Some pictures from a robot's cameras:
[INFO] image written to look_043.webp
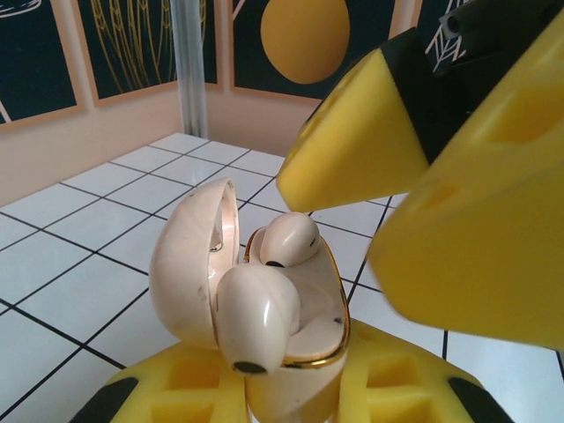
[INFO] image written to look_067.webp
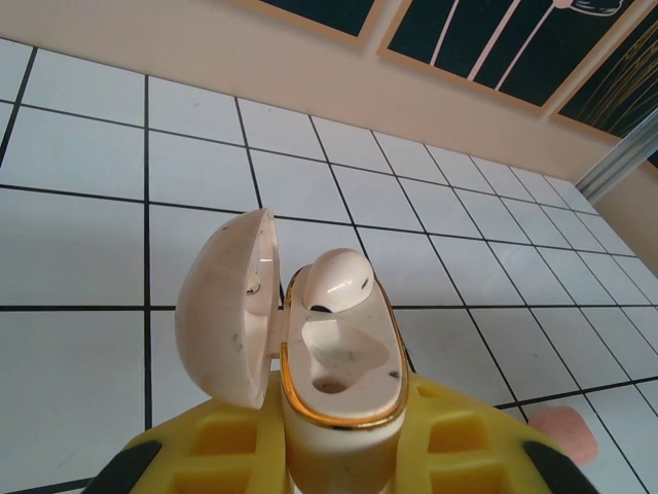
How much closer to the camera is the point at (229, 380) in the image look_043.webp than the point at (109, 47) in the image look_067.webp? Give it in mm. 351 millimetres
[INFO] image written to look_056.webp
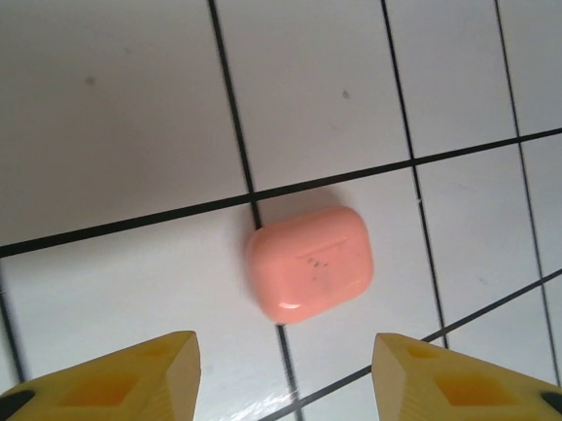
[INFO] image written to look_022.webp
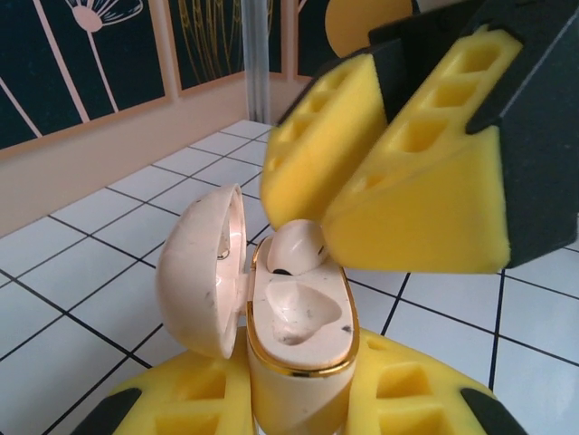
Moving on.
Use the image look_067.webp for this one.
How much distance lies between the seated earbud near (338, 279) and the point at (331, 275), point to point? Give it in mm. 2 millimetres
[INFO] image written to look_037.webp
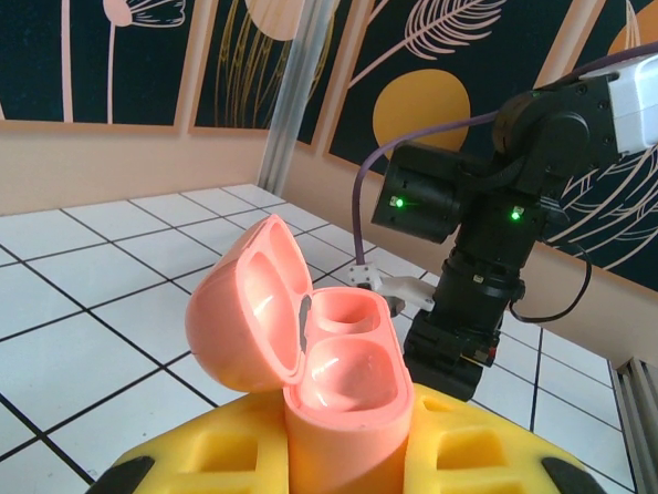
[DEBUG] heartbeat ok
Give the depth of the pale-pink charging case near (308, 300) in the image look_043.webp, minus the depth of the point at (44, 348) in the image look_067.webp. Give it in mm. -152 millimetres
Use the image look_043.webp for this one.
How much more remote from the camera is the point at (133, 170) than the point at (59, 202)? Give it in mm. 104 millimetres
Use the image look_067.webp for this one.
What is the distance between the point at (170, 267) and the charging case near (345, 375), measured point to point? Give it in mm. 256 millimetres
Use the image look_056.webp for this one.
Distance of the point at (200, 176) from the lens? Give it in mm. 163 millimetres
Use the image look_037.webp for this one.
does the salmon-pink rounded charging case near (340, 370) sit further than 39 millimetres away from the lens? Yes
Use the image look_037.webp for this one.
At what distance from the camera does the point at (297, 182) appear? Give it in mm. 918 millimetres
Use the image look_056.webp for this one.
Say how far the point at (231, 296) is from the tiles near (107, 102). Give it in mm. 94 millimetres
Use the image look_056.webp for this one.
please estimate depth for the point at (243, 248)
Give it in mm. 171 millimetres
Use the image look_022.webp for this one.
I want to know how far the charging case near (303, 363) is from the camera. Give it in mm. 63 millimetres
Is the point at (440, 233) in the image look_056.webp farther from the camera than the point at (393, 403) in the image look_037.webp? Yes
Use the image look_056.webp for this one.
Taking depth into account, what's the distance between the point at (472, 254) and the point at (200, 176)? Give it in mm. 173 millimetres
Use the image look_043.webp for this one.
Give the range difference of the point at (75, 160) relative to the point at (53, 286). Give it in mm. 215 millimetres
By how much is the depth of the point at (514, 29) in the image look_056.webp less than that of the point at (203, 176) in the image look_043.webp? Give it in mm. 352 millimetres
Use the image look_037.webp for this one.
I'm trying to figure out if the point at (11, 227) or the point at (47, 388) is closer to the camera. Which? The point at (47, 388)
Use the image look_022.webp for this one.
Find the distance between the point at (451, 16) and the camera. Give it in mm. 110 millimetres
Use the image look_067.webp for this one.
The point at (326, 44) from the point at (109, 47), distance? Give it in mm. 234 millimetres
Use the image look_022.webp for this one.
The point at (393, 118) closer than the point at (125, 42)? Yes
